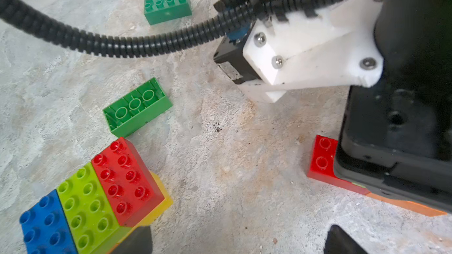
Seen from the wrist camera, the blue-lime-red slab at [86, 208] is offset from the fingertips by 12 cm left.
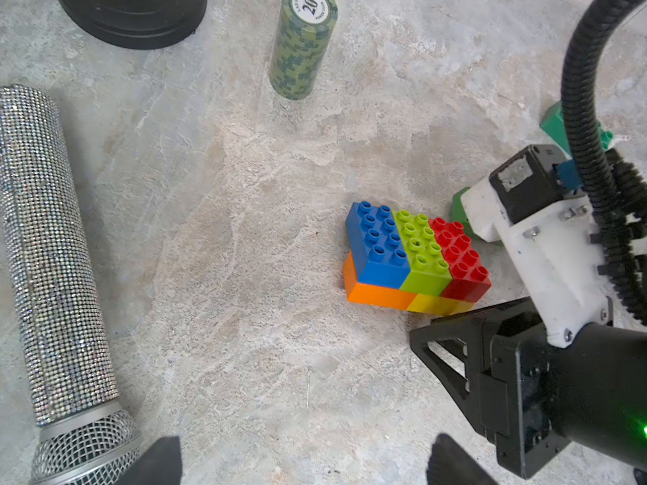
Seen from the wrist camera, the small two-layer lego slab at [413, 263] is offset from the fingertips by 7 cm right.
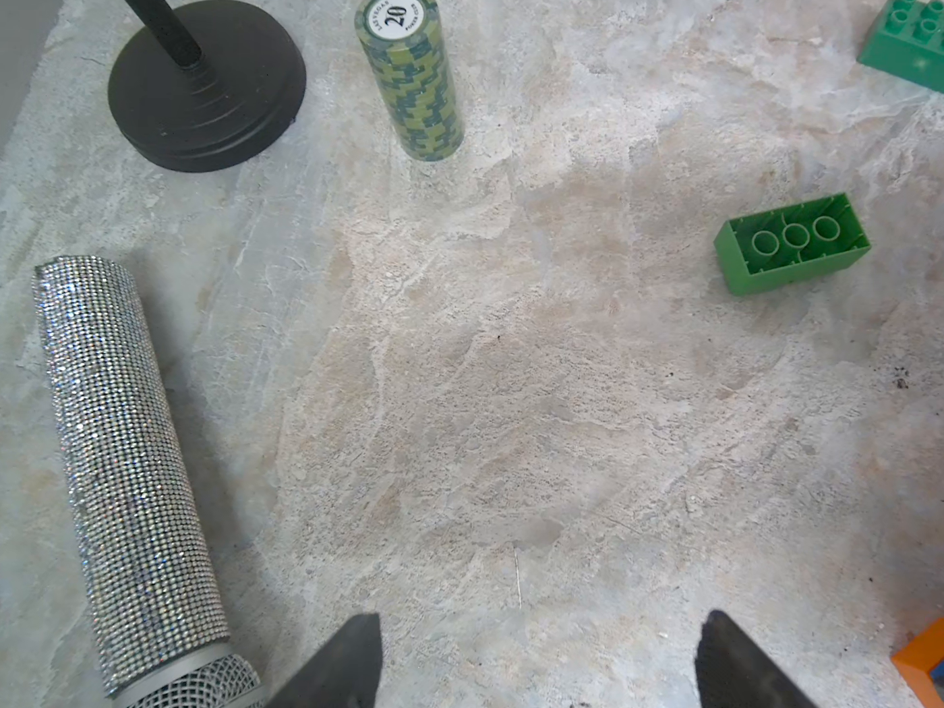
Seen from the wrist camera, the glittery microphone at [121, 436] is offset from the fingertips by 17 cm left.
